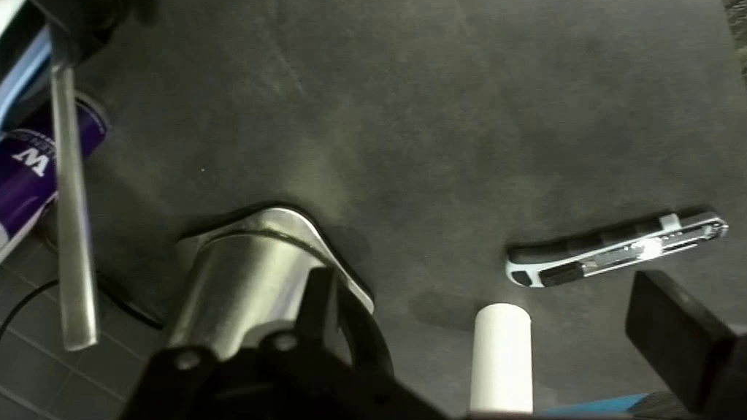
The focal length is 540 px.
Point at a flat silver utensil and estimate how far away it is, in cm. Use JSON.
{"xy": [74, 216], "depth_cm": 20.4}
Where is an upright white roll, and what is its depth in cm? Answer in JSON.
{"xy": [503, 362], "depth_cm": 47.6}
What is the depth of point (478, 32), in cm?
33.8
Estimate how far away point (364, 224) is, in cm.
46.7
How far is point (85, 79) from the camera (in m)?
0.413
